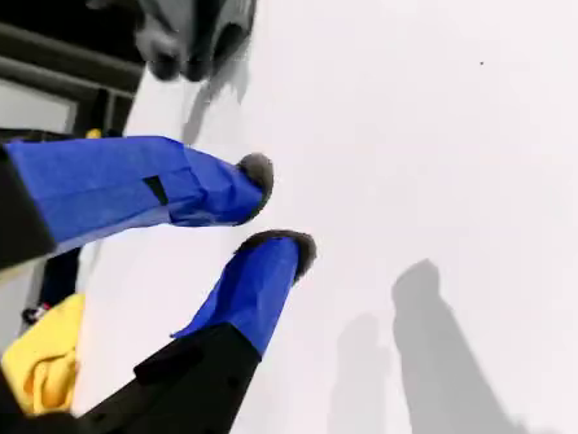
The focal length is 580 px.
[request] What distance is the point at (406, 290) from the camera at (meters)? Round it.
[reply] 0.15 meters
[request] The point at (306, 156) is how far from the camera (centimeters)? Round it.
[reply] 22 centimeters
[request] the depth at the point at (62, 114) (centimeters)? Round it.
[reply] 126 centimeters
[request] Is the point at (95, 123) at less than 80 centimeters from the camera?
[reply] No
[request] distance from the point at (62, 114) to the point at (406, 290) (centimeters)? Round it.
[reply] 124 centimeters
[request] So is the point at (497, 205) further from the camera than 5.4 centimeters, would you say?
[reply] Yes
